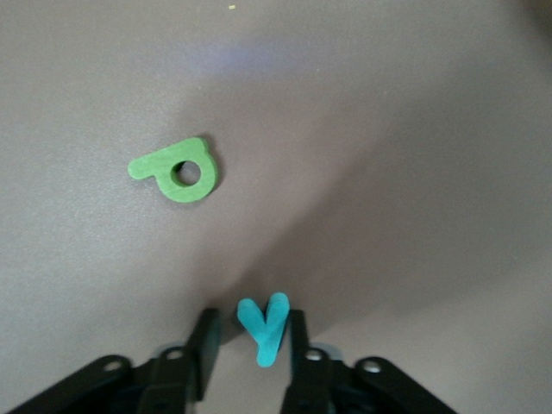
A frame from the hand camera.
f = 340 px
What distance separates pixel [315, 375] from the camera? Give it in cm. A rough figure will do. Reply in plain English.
The z-distance from the camera to pixel [315, 375] is 11 centimeters.
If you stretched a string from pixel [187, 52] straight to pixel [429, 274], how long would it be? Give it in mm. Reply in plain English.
Measured point to point, pixel [187, 52] and pixel [429, 274] are 145 millimeters apart.
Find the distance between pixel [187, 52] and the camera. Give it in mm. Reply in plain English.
The camera sees pixel [187, 52] at a depth of 131 millimeters.
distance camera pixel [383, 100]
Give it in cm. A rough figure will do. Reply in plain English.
Pixel [383, 100] lies at roughly 14 centimeters from the camera.
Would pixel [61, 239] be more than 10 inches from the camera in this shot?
Nope
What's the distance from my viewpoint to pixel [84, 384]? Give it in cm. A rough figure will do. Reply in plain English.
The depth of pixel [84, 384] is 10 centimeters.
